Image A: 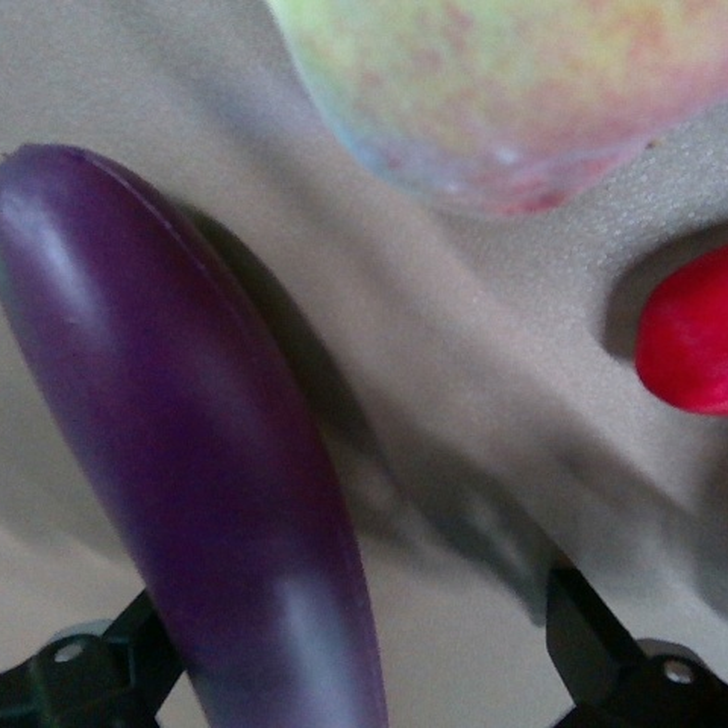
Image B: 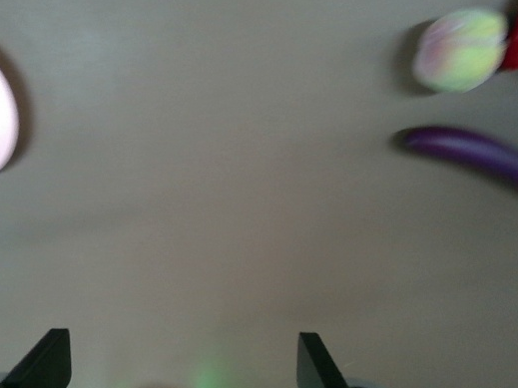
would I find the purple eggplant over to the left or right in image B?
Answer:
right
